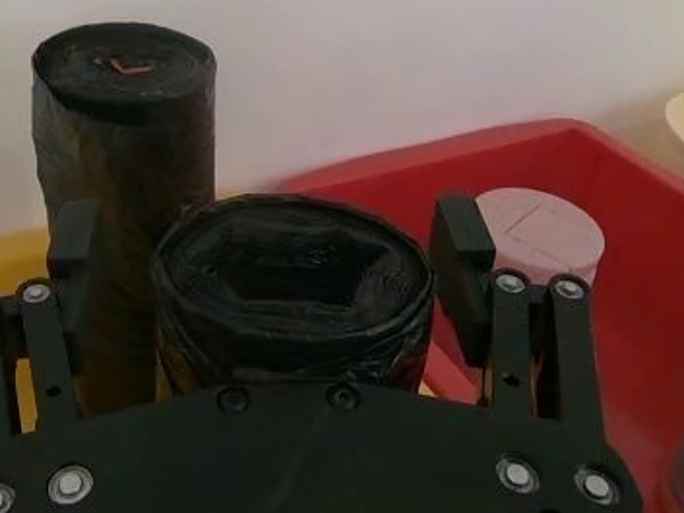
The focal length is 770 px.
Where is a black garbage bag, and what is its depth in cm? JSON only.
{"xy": [279, 289], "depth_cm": 15.2}
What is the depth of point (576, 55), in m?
0.390
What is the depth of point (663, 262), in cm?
36.2
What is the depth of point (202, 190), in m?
0.206
